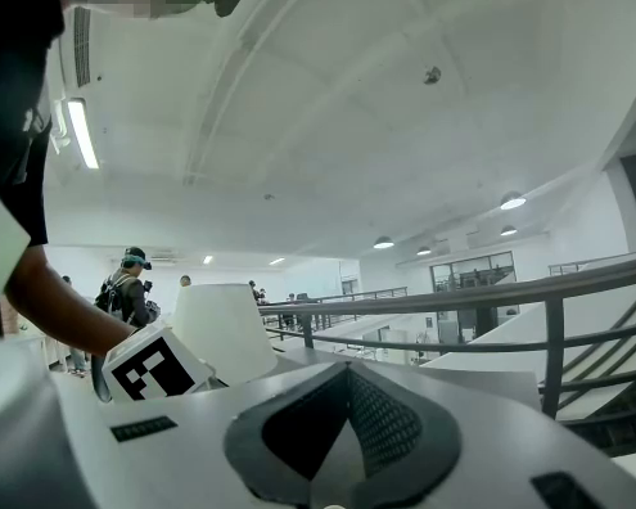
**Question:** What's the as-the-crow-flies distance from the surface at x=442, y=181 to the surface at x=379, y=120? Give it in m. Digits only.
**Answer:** 2.305

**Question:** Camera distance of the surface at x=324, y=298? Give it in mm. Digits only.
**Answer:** 5858

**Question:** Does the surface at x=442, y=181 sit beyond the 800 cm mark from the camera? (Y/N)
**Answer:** N

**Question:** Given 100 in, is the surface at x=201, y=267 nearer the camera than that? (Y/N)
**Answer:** N

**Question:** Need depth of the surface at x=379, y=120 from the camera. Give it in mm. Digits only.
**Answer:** 2629

